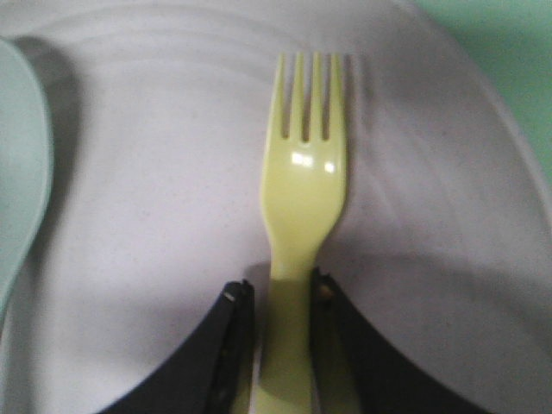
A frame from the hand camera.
What's the range from the camera to pixel (159, 77)? A rough figure will do. 136 millimeters, roughly.
What's the range from the camera to pixel (423, 94)? A rough figure will do. 123 millimeters, roughly.
What's the range from the camera to pixel (420, 303)? A rough figure will do. 121 millimeters, roughly.
What's the range from the camera to pixel (474, 364)? A rough figure will do. 113 millimeters, roughly.
What's the range from the camera to pixel (361, 391)? A rough figure will do. 65 millimeters, roughly.
What's the range from the camera to pixel (105, 354)? A rough figure will do. 135 millimeters, roughly.
